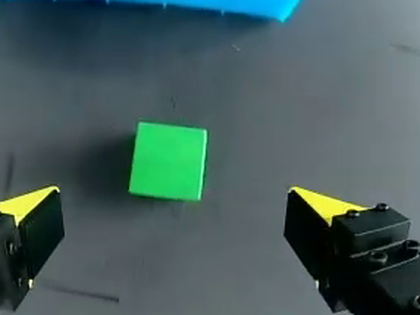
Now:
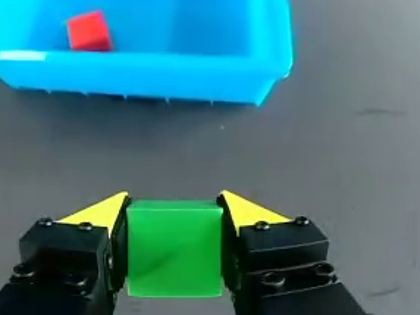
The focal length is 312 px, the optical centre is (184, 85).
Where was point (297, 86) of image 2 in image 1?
[320, 12]
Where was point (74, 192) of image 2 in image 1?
[28, 124]
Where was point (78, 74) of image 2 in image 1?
out of view
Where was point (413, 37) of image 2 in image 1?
out of view
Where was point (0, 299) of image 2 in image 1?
on the gripper
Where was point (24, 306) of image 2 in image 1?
on the gripper
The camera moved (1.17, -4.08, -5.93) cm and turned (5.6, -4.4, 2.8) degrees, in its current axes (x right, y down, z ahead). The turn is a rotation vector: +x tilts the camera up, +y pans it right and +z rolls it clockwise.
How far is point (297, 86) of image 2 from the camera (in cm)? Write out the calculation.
Same point in image 1: (320, 12)
Lens distortion: too large to triangulate
Estimated depth: about 25.0 cm
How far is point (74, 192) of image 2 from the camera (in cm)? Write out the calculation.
Same point in image 1: (28, 124)
Lens distortion: too large to triangulate
Estimated depth: about 22.0 cm
